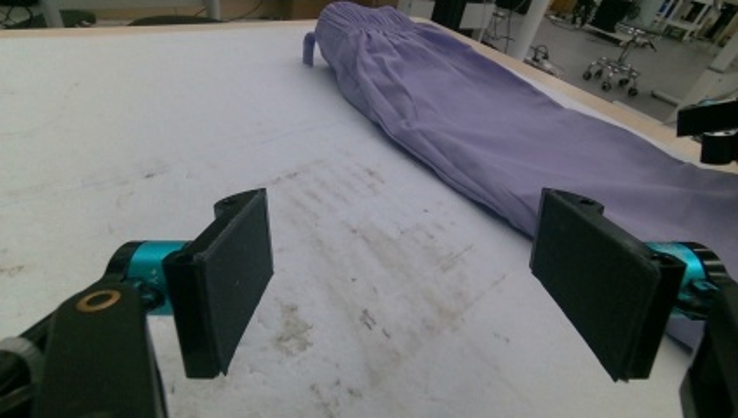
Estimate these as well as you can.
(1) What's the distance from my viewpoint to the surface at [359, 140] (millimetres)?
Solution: About 267 millimetres
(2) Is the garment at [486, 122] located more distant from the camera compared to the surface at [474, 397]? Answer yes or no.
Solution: Yes
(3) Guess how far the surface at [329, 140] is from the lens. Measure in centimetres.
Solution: About 25.9 centimetres
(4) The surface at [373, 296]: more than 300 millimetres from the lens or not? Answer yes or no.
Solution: No
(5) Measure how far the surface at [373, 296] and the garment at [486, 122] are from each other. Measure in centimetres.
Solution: About 21.0 centimetres
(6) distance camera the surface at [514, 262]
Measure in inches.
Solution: About 8.0 inches
